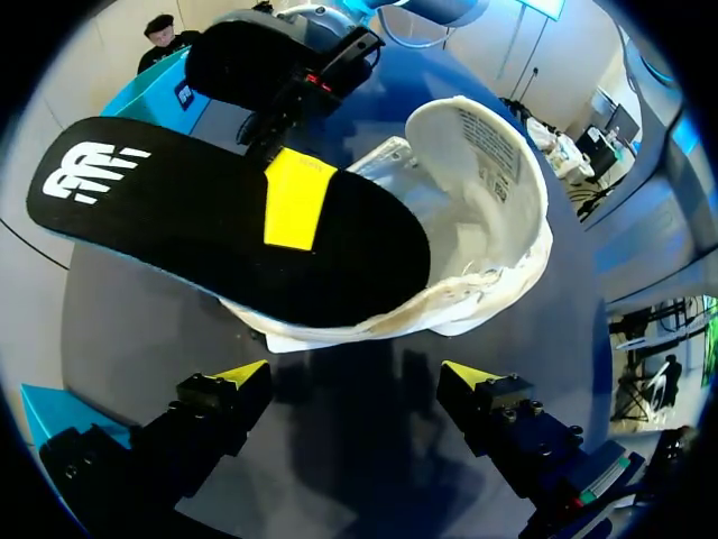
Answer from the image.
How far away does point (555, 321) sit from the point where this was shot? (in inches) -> 8
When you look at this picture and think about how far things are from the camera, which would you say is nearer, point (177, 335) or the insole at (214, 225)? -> insole at (214, 225)
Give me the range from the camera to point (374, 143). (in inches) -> 11
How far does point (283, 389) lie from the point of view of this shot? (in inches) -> 7
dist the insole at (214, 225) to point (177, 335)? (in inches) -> 7
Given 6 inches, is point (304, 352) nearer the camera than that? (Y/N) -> N
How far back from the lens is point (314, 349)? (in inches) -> 8
